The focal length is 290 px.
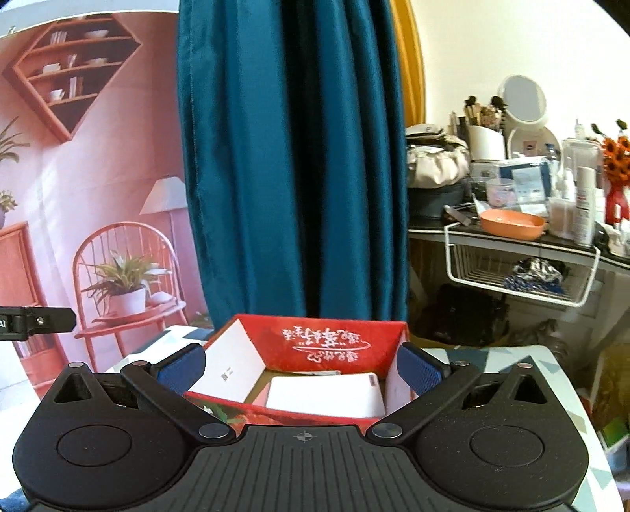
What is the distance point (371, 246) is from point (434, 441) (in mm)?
584

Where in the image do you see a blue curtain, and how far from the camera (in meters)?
(291,157), 0.525 meters

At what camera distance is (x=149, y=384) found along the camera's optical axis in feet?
0.237

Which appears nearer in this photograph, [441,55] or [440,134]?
[440,134]

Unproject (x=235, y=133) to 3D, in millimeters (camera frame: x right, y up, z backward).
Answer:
(-126, 269, -503)

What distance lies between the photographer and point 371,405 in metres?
0.403

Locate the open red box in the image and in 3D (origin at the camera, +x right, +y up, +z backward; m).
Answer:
(315,343), at (0.023, -0.117, -0.502)

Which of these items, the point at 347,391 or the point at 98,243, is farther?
the point at 98,243

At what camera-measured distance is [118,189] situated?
2.746ft

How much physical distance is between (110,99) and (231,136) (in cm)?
67.7

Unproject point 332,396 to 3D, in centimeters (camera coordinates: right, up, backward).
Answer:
(4.7, -18.9, -43.2)

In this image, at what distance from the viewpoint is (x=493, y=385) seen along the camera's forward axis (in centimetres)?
6.9

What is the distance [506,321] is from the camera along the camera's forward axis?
2.746ft

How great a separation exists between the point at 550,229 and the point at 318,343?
550 mm

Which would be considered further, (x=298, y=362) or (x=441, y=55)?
(x=441, y=55)

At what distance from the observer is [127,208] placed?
34.37 inches

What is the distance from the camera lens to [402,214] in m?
0.599

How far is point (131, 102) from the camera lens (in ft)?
2.566

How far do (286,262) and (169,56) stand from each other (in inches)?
37.93
